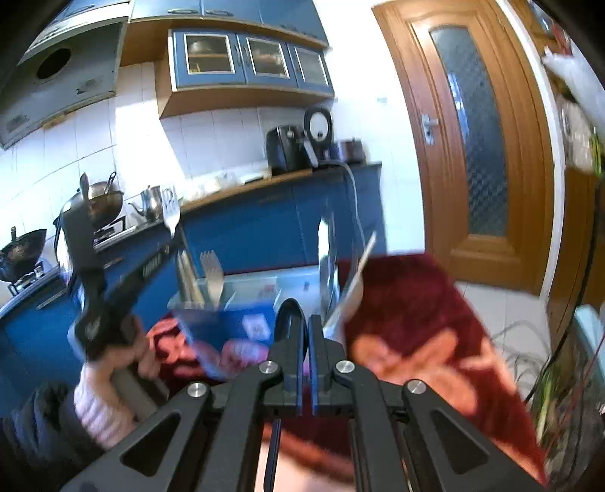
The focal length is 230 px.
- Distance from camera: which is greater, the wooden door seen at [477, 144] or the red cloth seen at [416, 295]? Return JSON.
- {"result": "wooden door"}
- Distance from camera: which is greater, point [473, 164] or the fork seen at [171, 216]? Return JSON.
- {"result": "point [473, 164]"}
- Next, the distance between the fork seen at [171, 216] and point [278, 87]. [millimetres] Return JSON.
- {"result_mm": 1156}
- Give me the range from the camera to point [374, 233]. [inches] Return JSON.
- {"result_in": 56.7}
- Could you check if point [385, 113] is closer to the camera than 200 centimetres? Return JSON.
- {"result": true}
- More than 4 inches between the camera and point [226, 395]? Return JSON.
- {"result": false}
